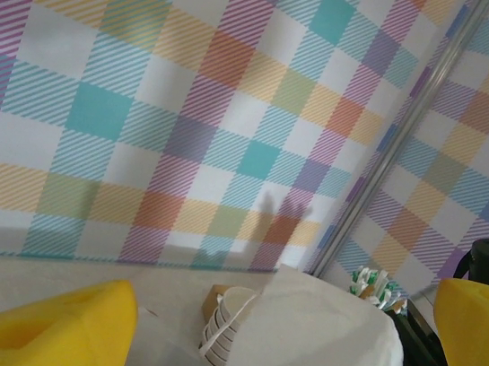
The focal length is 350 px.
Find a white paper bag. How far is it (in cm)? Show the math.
Location: (308, 330)
Edge pixels: (243, 323), (392, 323)
Apparent span = 392 − 243 = 149 px
True span ≈ 9.1 cm
Distance from the camera = focal length × true span ÷ apparent span = 350 × 9.1 ÷ 149 = 21.4 cm
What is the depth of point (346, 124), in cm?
90.8
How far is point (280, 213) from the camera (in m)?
0.945
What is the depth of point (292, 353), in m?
0.200
